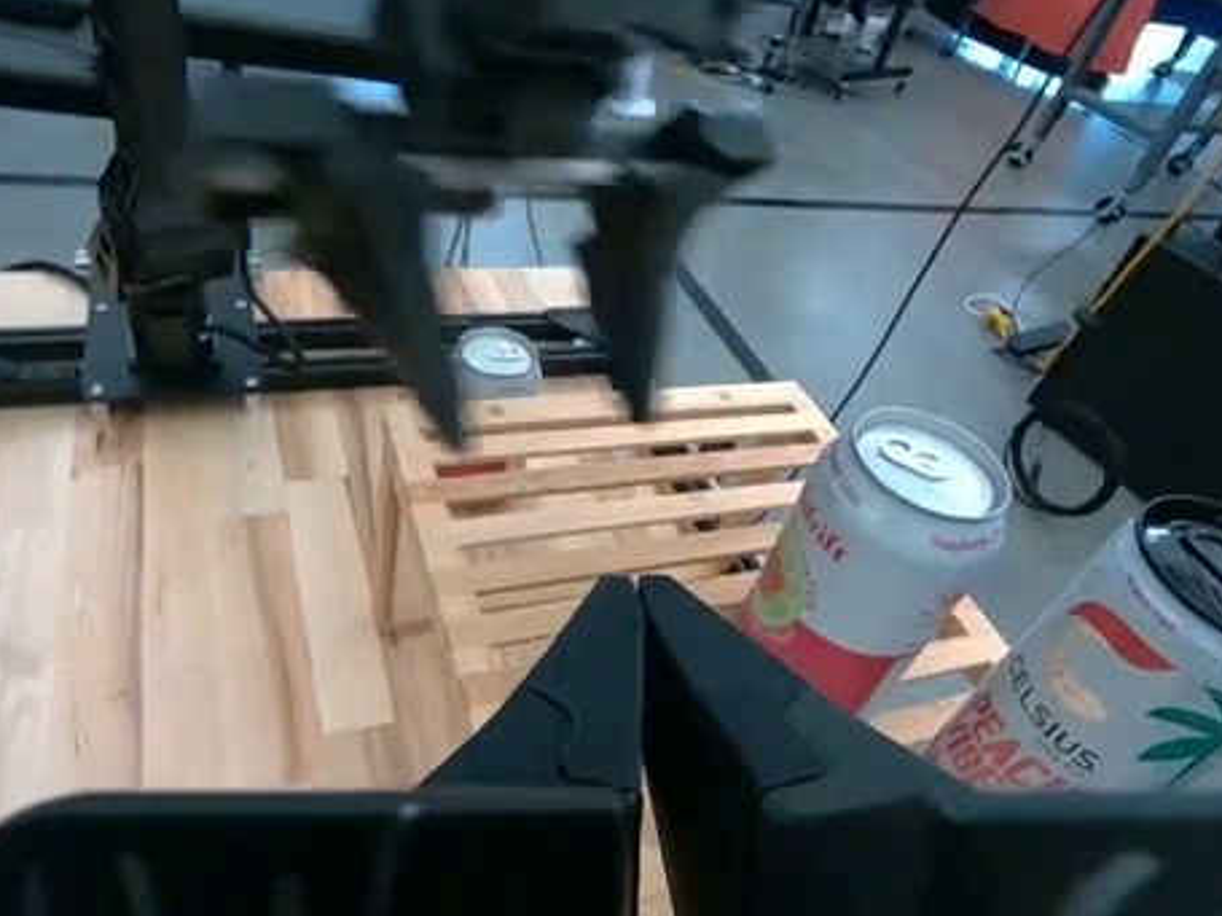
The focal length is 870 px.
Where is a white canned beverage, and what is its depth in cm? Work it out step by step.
Pixel: (895, 530)
Edge pixels: (800, 495), (950, 603)
Span in pixels = sqrt((950 - 800)^2 + (603 - 495)^2) = 185 px
Real span ≈ 6.1 cm
Distance = focal length * real span / span in pixels = 870 * 6.1 / 185 = 28.7 cm
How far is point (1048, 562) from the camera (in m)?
2.096
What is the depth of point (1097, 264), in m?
3.616
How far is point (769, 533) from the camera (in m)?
0.434
